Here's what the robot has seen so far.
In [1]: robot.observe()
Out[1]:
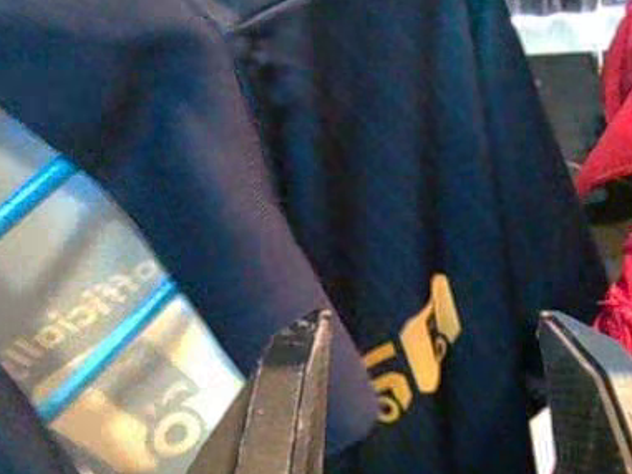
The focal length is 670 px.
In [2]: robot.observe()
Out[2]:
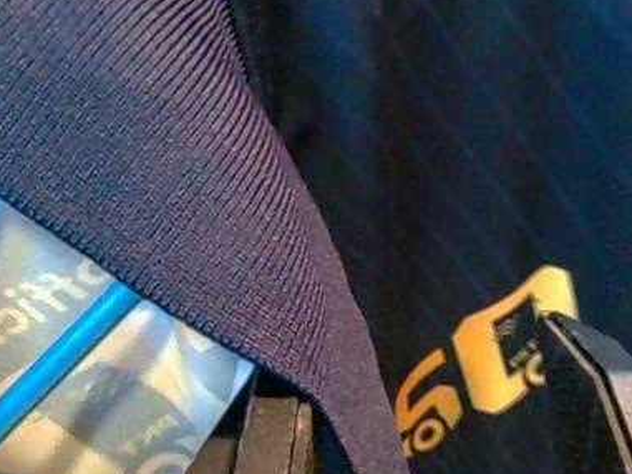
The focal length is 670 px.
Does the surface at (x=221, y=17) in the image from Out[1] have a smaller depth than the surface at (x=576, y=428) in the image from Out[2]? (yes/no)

no

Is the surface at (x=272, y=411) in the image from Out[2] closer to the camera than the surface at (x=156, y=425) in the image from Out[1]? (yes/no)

yes

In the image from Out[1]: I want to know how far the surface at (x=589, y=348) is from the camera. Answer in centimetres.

9.3 centimeters

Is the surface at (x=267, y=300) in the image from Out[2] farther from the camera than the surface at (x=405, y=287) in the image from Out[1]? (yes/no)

no

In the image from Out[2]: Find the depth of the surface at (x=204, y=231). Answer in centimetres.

8.9 centimeters

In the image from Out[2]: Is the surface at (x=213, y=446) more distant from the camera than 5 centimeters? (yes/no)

yes

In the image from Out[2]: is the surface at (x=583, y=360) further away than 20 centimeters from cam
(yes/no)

no

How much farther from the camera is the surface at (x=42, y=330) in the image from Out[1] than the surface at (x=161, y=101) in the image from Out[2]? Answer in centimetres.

12.0 centimeters

